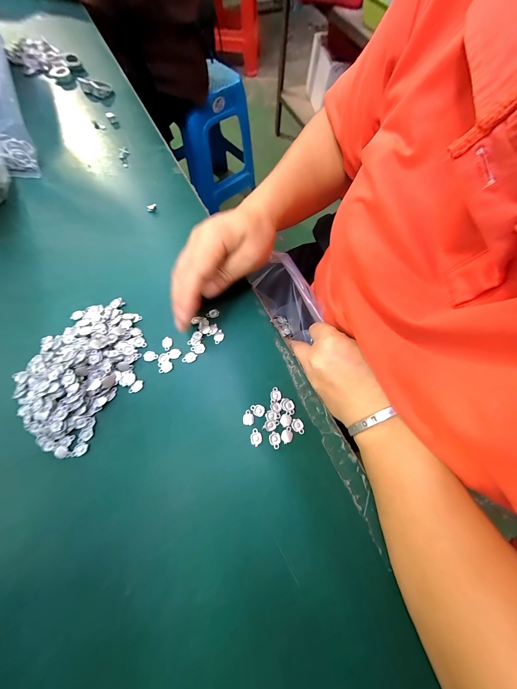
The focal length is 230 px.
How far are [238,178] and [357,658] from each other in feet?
4.69

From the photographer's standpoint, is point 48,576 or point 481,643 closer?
point 481,643

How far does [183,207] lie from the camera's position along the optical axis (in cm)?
29.9

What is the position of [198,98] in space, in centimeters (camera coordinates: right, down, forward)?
(-20.9, -85.5, 79.8)

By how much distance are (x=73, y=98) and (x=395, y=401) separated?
0.64 meters

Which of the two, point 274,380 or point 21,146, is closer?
point 274,380

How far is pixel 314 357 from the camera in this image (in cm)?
20.6

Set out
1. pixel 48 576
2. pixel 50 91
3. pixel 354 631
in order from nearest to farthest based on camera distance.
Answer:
pixel 48 576 < pixel 354 631 < pixel 50 91

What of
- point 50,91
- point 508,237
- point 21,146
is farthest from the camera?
point 50,91

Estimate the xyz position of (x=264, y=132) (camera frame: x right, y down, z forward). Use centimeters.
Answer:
(3.6, -131.5, 142.1)

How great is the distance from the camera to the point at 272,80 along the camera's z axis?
1537 mm

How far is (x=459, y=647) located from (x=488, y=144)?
0.27 m

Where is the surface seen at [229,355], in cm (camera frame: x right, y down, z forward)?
(-2.9, 1.1, 23.2)

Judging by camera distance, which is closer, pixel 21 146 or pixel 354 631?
pixel 354 631

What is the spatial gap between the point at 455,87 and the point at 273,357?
0.21 meters

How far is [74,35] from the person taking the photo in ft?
1.44

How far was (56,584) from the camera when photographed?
17.8 centimetres

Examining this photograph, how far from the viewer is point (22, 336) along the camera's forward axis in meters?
0.26

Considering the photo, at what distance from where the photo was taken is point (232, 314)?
0.25 metres

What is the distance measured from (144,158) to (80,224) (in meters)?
0.14

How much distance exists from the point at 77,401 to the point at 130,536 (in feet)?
0.40

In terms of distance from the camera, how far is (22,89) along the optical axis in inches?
15.04

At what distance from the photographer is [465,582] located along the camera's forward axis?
0.440 feet
